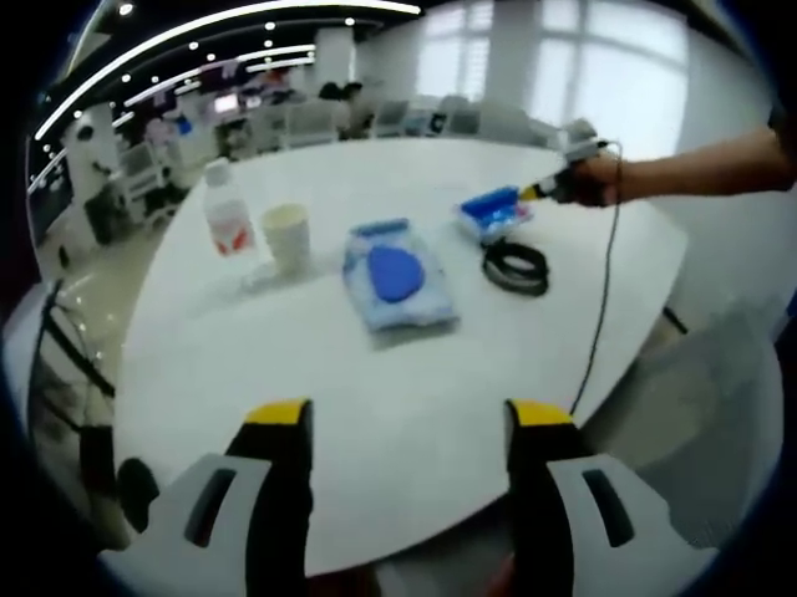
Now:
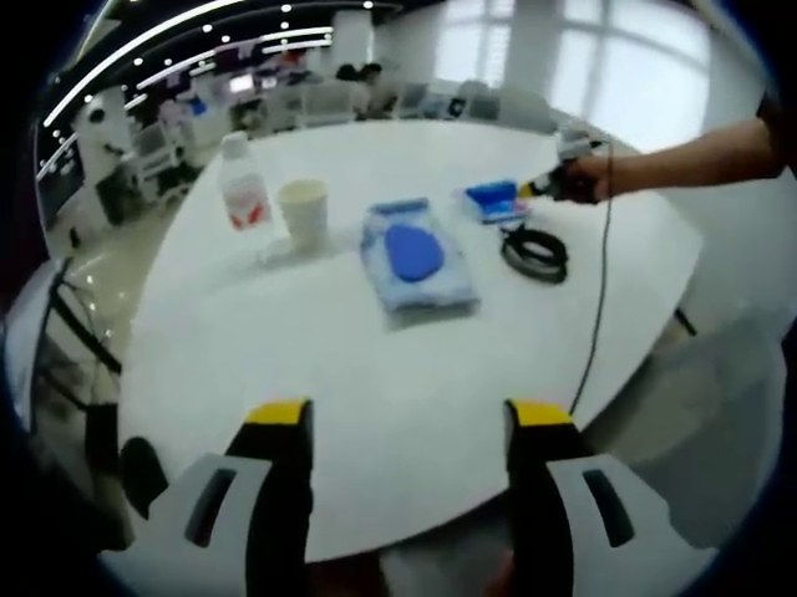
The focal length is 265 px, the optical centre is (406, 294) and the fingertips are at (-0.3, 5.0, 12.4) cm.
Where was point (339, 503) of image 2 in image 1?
[338, 514]
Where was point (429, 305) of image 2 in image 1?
[411, 325]
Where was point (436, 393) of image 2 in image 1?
[423, 409]
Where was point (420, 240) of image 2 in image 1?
[401, 260]
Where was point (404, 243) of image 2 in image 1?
[385, 264]
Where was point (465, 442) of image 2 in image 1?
[456, 453]
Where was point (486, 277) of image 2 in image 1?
[467, 294]
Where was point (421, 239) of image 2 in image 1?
[402, 259]
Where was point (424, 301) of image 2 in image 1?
[406, 321]
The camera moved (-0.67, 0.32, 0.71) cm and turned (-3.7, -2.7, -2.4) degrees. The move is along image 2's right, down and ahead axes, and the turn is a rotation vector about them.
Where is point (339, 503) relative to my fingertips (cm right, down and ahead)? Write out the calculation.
Same point in image 1: (338, 514)
Lens distortion: too large to triangulate
Depth by eye ≈ 15.1 cm
Right of the camera ≈ -5.1 cm
Down from the camera ≈ 16.1 cm
From the fingertips = (right, down, depth) − fingertips = (-5.1, 16.1, 15.1) − (-0.3, 5.0, 12.4) = (-4.8, 11.1, 2.7) cm
Between the fingers? no
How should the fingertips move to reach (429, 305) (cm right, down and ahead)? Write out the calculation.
Same point in image 1: (411, 325)
Lens distortion: small
Without the rotation = (411, 325) rotated by (3.7, 2.7, 2.4) degrees = (423, 308)
Parallax in x = 423 − 429 = -6 px, too small to triangulate
Depth by eye ≈ 29.3 cm
Right of the camera = (x − centre x) × depth / focal length = (429 − 406) × 29.3 / 265 = 2.5 cm
Down from the camera = (y − centre y) × depth / focal length = (305 − 294) × 29.3 / 265 = 1.2 cm
From the fingertips = (right, down, depth) − fingertips = (2.5, 1.2, 29.3) − (-0.3, 5.0, 12.4) = (2.8, -3.8, 16.9) cm
Between the fingers? no
